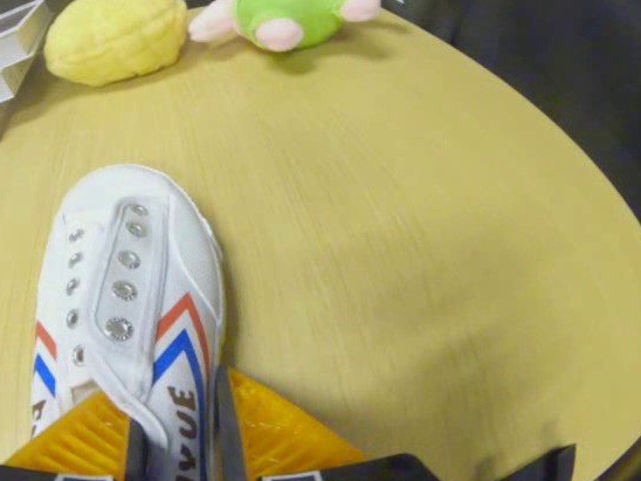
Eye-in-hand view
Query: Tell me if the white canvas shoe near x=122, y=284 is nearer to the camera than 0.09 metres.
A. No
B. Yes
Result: A
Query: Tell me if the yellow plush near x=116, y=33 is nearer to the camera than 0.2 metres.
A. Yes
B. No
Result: B
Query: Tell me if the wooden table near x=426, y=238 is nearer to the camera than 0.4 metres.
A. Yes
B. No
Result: A
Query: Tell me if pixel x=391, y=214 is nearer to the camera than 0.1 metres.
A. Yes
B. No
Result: B
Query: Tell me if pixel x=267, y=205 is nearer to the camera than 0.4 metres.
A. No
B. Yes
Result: B
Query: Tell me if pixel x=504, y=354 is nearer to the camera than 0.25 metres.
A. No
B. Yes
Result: B
